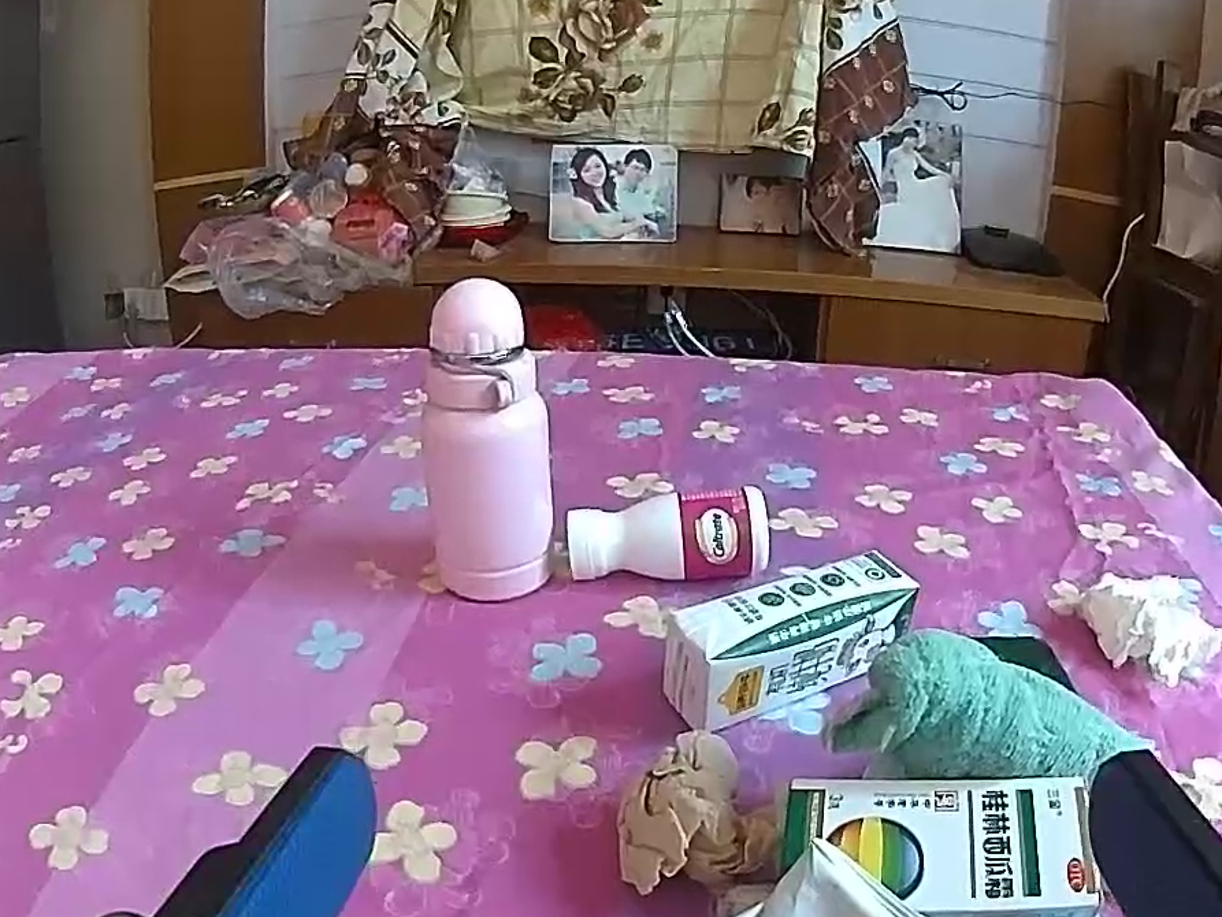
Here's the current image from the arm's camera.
Question: Cropping in from just one edge, from which edge, bottom or top, would the white tissue seen at (1141, 616) survive longer than the bottle seen at (489, 468)?
Answer: Top.

Question: If the white tissue seen at (1141, 616) is tapped gently on its right side as the camera sees it, so it shifts a bit, are the bottle seen at (489, 468) and the white tissue seen at (1141, 616) further apart or closer together afterwards?
Answer: Closer together.

Question: Would sliding the white tissue seen at (1141, 616) a little leftward in the image bring it nearer to the bottle seen at (489, 468)?
Answer: Yes.

